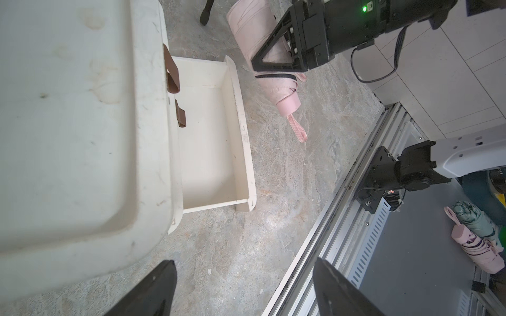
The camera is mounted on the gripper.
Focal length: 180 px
<question>Robot, how far are your fingertips from the pink umbrella at pixel (250, 16)? [centimetres]</question>
<answer>29.6</answer>
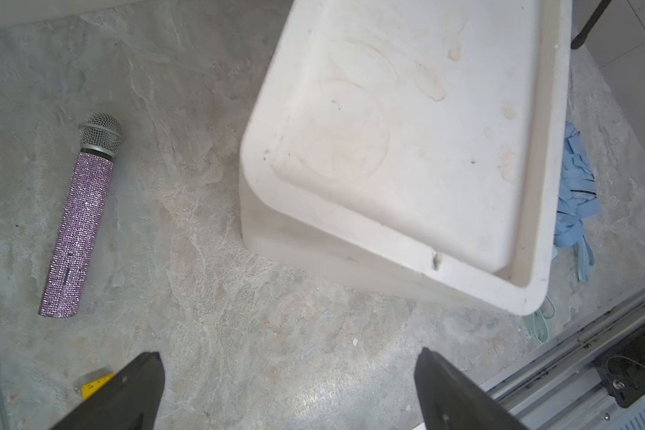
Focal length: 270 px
<question>Robot, how far are your fingertips from the microphone at pixel (99, 131)? [centimetres]</question>
<answer>36.0</answer>
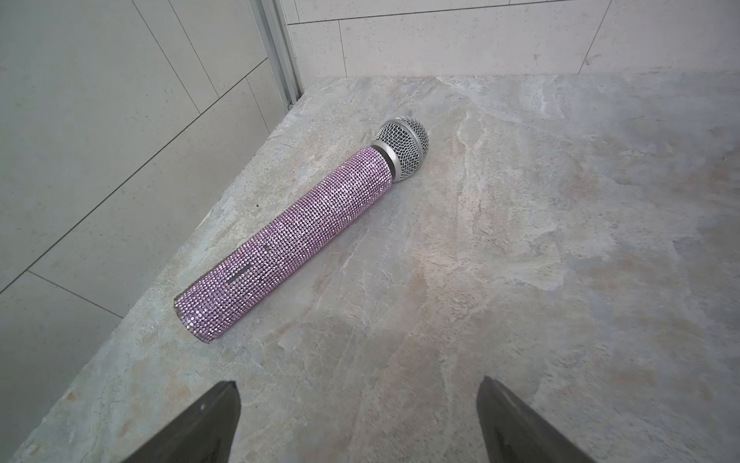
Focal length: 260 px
<question>Robot, how far are your fingertips from the microphone at pixel (227, 291)? [centimetres]</question>
<answer>11.6</answer>
